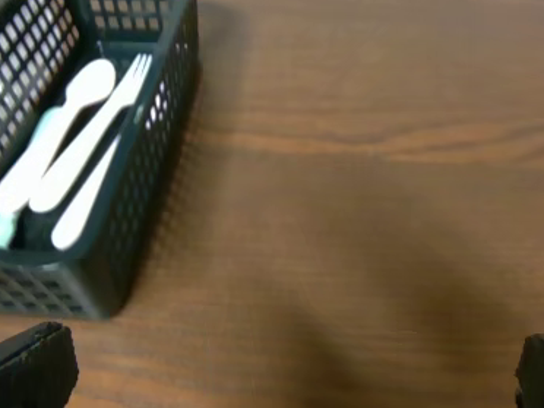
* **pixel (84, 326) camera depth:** 0.27 meters.
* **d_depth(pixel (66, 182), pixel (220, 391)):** 0.08 meters.
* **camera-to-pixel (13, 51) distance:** 0.33 meters.
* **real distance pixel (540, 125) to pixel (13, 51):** 0.39 meters.
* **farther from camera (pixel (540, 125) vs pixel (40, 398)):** Pixel (540, 125).
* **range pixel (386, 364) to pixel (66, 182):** 0.24 meters.
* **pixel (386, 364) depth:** 0.25 meters.
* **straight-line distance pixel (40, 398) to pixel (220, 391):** 0.17 meters.
